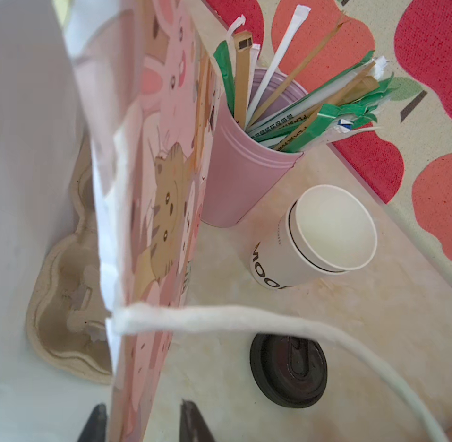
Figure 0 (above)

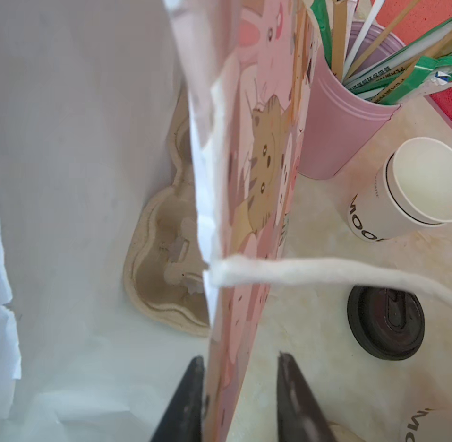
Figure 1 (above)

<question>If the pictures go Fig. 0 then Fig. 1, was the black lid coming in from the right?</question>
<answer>no</answer>
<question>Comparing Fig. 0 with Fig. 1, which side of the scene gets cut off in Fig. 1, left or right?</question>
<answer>right</answer>
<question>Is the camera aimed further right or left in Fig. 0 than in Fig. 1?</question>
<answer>right</answer>
